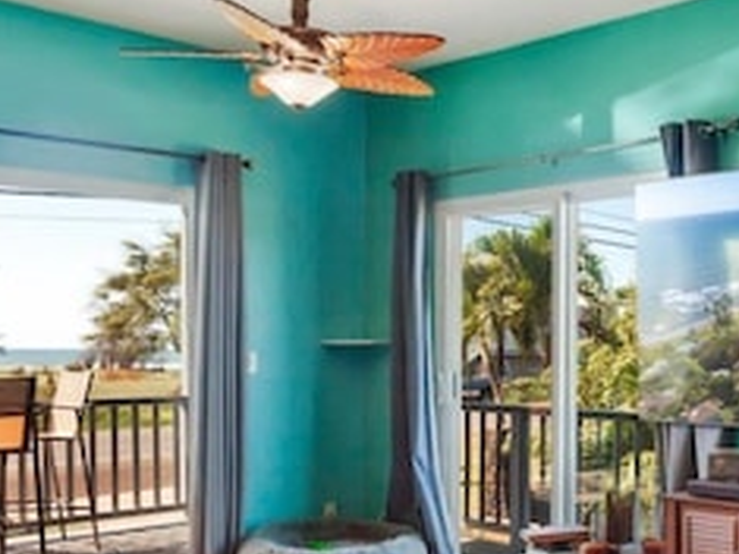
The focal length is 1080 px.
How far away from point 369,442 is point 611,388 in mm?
1642

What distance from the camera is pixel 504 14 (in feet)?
16.5

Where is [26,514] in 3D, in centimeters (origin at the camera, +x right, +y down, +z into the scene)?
(-182, 131, 620)

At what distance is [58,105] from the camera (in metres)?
5.40

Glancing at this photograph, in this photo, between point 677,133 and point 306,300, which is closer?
point 677,133

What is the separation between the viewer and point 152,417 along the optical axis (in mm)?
6401

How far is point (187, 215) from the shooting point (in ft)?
19.1

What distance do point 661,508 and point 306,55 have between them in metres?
2.16

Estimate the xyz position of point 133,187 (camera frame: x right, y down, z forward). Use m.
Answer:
(-1.10, -0.41, 5.64)

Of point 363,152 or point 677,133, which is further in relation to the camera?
point 363,152

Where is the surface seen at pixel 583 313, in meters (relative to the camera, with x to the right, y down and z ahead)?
(1.06, 0.18, 5.30)

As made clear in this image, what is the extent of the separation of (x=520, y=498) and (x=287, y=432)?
1334 mm

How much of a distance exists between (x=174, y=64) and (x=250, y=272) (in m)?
1.08

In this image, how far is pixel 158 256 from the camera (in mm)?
5938

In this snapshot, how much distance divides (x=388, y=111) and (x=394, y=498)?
7.12 feet

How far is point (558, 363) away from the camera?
5293 millimetres

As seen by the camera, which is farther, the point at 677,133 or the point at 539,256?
the point at 539,256

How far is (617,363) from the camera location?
510cm

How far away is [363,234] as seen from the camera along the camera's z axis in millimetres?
6407

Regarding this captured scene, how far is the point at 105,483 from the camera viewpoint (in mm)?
6590

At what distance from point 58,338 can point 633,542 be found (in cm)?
301
